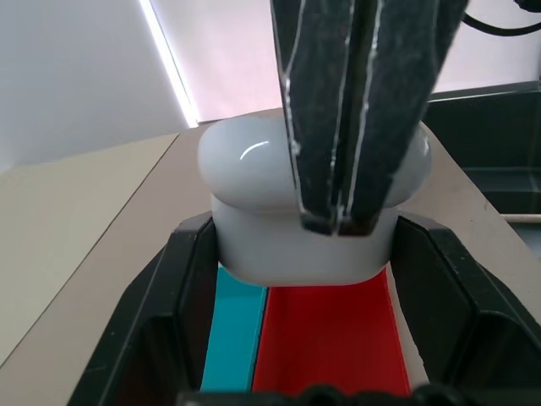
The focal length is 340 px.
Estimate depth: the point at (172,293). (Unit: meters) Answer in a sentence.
The distance between the lens and the point at (172,293) is 0.063 m.

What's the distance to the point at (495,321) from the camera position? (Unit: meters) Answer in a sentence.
The z-distance from the camera to the point at (495,321) is 0.059 m.

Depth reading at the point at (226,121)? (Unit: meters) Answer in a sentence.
The z-distance from the camera to the point at (226,121) is 0.077 m.

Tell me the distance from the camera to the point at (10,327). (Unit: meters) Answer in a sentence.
The estimated depth of the point at (10,327) from the camera is 0.282 m.

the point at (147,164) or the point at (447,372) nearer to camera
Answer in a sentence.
Between the point at (147,164) and the point at (447,372), the lens is nearest to the point at (447,372).

